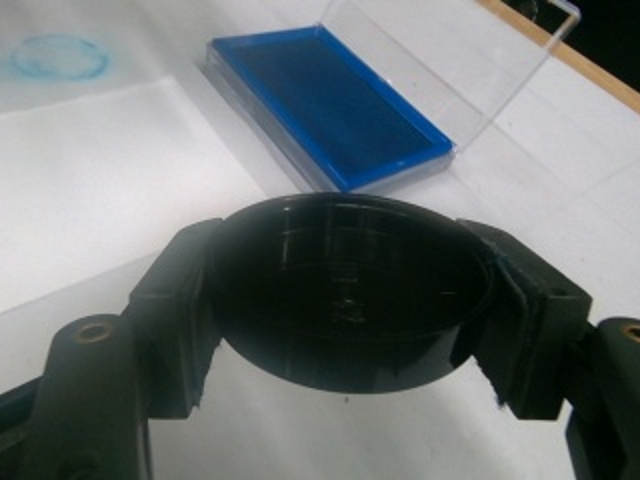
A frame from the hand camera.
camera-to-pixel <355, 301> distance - 8.7 centimeters
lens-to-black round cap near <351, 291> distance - 8.8 centimeters
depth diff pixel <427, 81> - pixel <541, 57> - 9.9 centimeters
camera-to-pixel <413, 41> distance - 35.3 centimeters
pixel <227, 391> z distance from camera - 15.0 centimeters
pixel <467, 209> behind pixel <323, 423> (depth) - 9.0 centimeters
